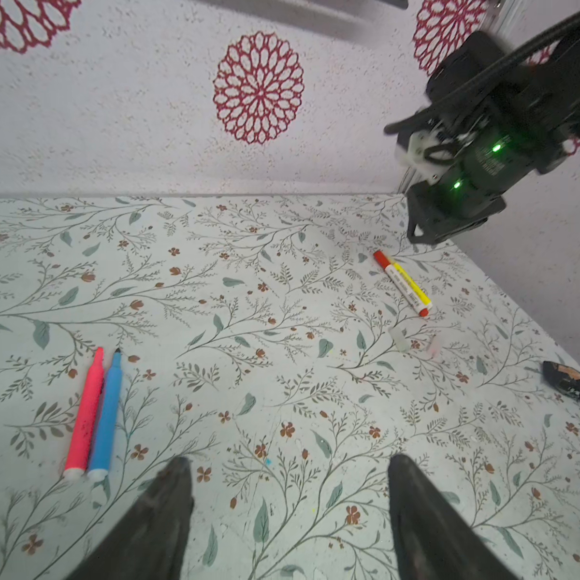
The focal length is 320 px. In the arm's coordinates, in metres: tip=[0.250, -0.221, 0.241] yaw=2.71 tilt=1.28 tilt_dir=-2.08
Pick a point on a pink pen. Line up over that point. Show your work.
Pink pen: pixel (77, 462)
Spot straight below the gripper: below the image
Error right in the image ≈ -0.122 m
Error up in the image ≈ 0.071 m
Image right, in the arm's axes = (cos(yaw), sin(yaw)) = (cos(2.71), sin(2.71)) = (-0.908, 0.418)
Image up, in the arm's axes = (-sin(yaw), cos(yaw)) = (-0.418, -0.908)
Move = error right × image right + error up × image up = -0.122 × (-0.908, 0.418) + 0.071 × (-0.418, -0.908) = (0.081, -0.115) m
Goal = tip + move = (0.250, -0.221) + (0.081, -0.115) = (0.331, -0.336) m
Length of the move = √(0.081² + (-0.115)²) = 0.141 m
Lined up before moving (within 0.02 m)? 0.141 ≥ 0.02, so no
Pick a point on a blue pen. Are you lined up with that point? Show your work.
Blue pen: pixel (103, 445)
Spot straight below the gripper: below the image
Error right in the image ≈ -0.107 m
Error up in the image ≈ 0.086 m
Image right, in the arm's axes = (cos(yaw), sin(yaw)) = (cos(2.71), sin(2.71)) = (-0.908, 0.418)
Image up, in the arm's axes = (-sin(yaw), cos(yaw)) = (-0.418, -0.908)
Move = error right × image right + error up × image up = -0.107 × (-0.908, 0.418) + 0.086 × (-0.418, -0.908) = (0.061, -0.123) m
Goal = tip + move = (0.250, -0.221) + (0.061, -0.123) = (0.311, -0.344) m
Length of the move = √(0.061² + (-0.123)²) = 0.137 m
Lined up (within 0.02 m)? 0.137 ≥ 0.02, so no
